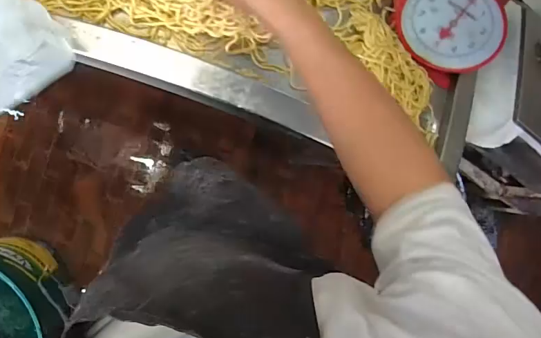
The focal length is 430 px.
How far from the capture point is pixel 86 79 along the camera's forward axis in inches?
52.44

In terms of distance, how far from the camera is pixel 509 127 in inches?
34.02

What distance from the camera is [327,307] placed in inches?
10.18

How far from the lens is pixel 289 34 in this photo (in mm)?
410

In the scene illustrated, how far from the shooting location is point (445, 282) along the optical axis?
0.815 ft

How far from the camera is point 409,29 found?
73.2 cm

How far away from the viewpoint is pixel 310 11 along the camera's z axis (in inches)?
16.52
